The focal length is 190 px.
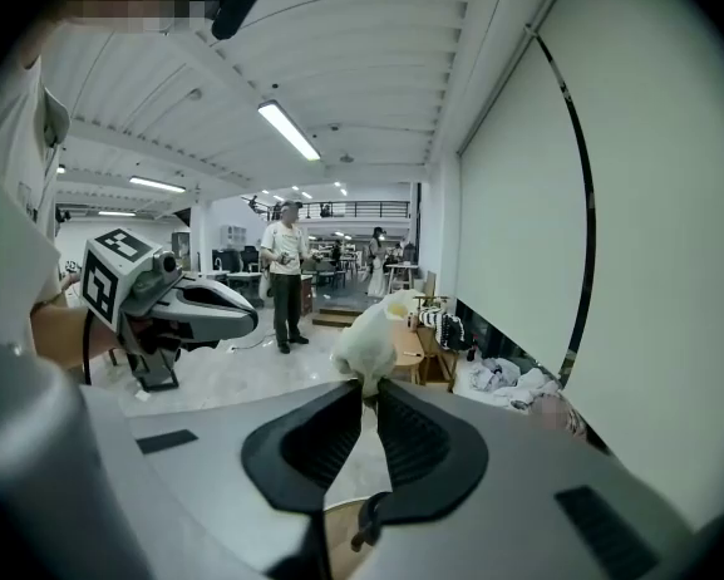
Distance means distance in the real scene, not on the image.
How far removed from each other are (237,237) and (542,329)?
593.6 centimetres

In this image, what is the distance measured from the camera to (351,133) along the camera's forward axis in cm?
213.3

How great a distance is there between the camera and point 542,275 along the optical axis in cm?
74.1

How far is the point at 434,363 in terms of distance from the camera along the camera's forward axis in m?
2.033

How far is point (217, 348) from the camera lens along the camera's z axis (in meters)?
2.131

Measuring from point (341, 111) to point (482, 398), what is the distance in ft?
9.886

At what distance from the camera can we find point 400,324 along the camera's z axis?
7.036 ft

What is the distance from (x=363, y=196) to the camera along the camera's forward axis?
4.476 m

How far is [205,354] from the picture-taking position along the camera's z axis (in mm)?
1939

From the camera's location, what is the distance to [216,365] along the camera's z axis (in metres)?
1.774

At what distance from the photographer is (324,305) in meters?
3.749

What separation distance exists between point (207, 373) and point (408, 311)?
282.2 centimetres

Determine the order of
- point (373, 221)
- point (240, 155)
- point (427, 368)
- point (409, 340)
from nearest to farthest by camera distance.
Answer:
point (427, 368) → point (409, 340) → point (240, 155) → point (373, 221)

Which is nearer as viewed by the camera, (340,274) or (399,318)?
(399,318)

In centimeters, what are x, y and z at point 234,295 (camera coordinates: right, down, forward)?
(-15.6, 0.7, 20.7)

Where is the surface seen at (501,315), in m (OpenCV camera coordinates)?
(0.986, 0.188, 1.145)

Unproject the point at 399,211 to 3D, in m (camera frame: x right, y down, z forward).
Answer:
(0.935, -1.968, 4.454)

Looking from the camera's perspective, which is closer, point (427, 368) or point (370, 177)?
point (427, 368)

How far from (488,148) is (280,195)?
4.851 metres

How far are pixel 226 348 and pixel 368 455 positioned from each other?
2188mm

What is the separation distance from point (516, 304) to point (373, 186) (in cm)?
439.3

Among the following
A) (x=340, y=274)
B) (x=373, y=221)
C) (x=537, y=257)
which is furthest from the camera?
(x=340, y=274)

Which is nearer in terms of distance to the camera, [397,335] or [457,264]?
[397,335]
